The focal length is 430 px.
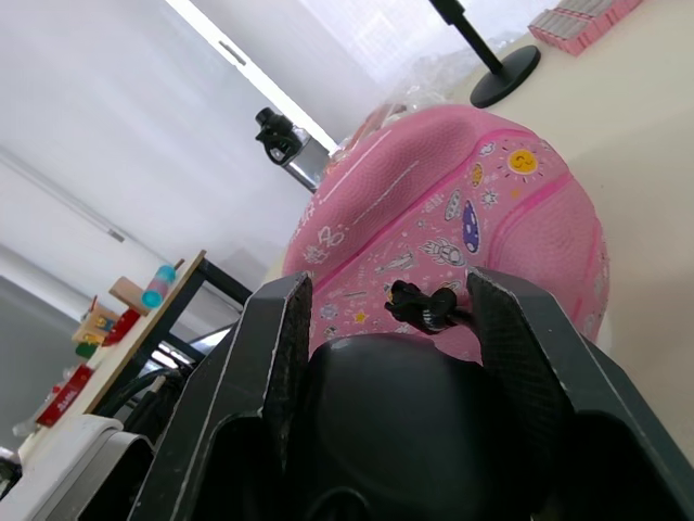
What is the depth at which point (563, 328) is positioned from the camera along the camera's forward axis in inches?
2.58

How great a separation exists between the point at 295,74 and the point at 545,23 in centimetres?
50.8

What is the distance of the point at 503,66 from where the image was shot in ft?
1.744

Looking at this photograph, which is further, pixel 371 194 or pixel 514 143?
pixel 371 194

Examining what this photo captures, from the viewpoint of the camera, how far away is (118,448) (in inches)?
5.35

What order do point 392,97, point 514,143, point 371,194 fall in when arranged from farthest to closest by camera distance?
point 392,97 > point 371,194 > point 514,143

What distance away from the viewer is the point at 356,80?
2.693 ft

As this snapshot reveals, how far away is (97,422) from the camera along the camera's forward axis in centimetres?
14.1

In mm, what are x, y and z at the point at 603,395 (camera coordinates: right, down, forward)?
(34, 19, 57)

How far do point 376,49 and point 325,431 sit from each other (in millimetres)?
798

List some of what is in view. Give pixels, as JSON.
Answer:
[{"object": "needle", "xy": [421, 308]}]

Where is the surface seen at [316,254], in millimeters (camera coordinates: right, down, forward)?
(-18, -1, 232)

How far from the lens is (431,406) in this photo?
6.5cm

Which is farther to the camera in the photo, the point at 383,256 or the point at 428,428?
the point at 383,256

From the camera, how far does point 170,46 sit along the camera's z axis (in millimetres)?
1015

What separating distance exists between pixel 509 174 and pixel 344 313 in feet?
0.389

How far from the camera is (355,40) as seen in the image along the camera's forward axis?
761mm

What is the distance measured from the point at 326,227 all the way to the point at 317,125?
0.767 meters
